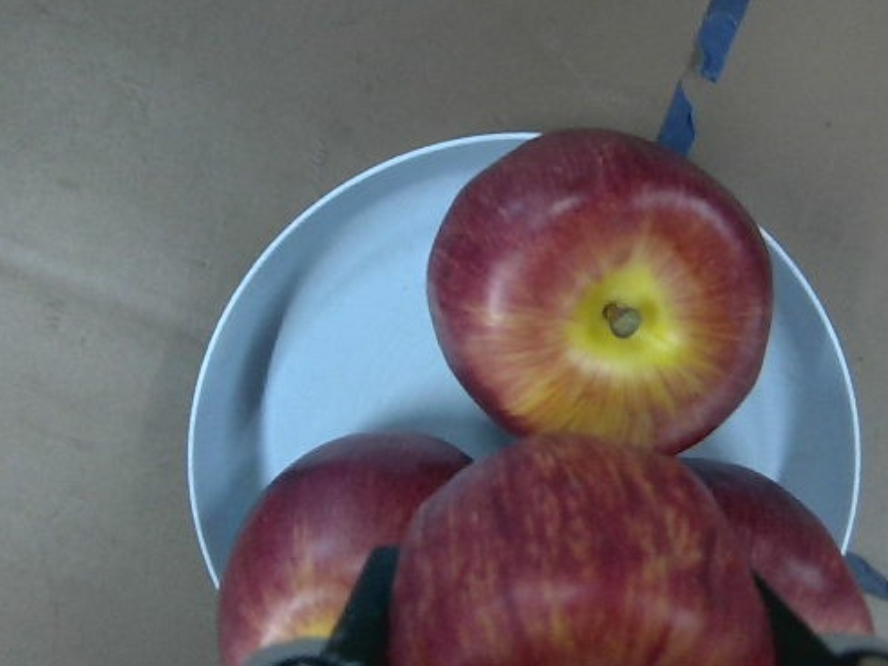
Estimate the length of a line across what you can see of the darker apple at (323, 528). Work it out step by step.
True span ≈ 6.8 cm
Edge pixels: (221, 655), (401, 433)
Span in the image = sqrt((401 - 221)^2 + (655 - 433)^2) = 286 px
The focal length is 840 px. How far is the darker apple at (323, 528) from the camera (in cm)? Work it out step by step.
Depth = focal length * true span / span in the image = 840 * 6.8 / 286 = 20.0 cm
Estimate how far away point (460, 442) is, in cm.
24.1
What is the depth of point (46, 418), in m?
0.248
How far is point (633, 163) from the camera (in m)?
0.174
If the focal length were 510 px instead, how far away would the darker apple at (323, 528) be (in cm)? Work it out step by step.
Depth = focal length * true span / span in the image = 510 * 6.8 / 286 = 12.1 cm
